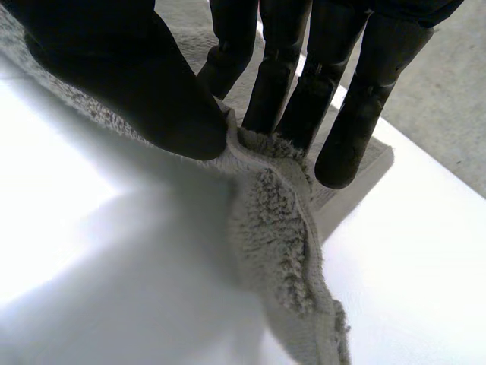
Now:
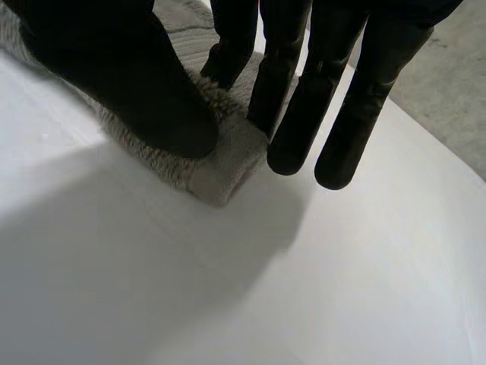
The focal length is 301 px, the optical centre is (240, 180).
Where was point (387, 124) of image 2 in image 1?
[465, 220]
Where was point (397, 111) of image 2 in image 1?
[475, 200]
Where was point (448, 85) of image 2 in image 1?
out of view
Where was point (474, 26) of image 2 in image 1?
out of view
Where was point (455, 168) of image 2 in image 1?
out of view
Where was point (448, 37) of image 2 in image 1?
out of view
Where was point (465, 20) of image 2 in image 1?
out of view
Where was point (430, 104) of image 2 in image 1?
out of view
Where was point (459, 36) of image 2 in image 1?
out of view
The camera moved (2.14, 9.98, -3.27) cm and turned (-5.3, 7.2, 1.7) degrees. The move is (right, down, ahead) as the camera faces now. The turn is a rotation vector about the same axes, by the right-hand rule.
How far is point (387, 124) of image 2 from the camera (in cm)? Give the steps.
Match in image 1: (465, 220)
Lens distortion: small
Without the rotation = (465, 220) rotated by (5.3, -7.2, -1.7) degrees = (410, 184)
Shift in y = 184 - 124 = 60 px
Pixels from centre = 184 - 180 = 4 px
Depth = (focal length × move down - pixels from centre × move ahead) / shift = (301 × 9.98 - 4 × (-3.27)) / 60 = (3003.98 - (-13.08)) / 60 = 3017.06 / 60 = 50.3 cm
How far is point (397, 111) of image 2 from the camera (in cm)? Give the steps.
Match in image 1: (475, 200)
Lens distortion: small
Without the rotation = (475, 200) rotated by (5.3, -7.2, -1.7) degrees = (419, 166)
Shift in y = 166 - 111 = 55 px
Pixels from centre = 166 - 180 = -14 px
Depth = (focal length × move down - pixels from centre × move ahead) / shift = (301 × 9.98 - (-14) × (-3.27)) / 55 = (3003.98 - 45.78) / 55 = 2958.2 / 55 = 53.8 cm
